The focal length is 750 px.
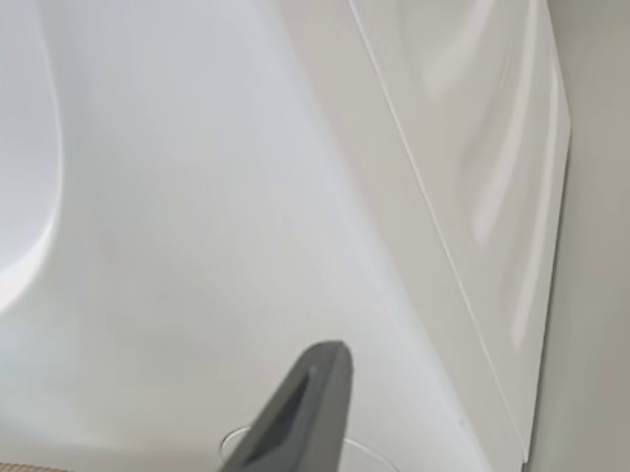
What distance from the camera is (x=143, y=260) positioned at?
1.027 ft

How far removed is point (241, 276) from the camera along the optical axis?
0.30 metres

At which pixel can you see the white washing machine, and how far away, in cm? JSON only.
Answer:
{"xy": [218, 77], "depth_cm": 23.4}

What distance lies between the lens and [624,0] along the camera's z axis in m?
0.83

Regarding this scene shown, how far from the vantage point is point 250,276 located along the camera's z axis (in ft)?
0.98

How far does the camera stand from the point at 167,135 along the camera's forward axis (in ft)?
0.85

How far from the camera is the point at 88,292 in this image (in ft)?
1.12

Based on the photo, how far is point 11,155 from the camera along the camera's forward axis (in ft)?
1.04

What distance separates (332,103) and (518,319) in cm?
23.3

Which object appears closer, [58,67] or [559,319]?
[58,67]

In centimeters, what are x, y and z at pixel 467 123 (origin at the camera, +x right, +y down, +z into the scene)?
(7.4, -5.6, 36.2)

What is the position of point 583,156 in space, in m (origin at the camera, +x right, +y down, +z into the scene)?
(0.240, -0.072, 0.641)

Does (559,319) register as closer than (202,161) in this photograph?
No

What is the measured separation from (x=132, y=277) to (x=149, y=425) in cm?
12.6

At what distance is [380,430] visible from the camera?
1.166ft

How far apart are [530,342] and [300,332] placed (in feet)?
0.63

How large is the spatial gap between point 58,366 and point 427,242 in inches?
7.92
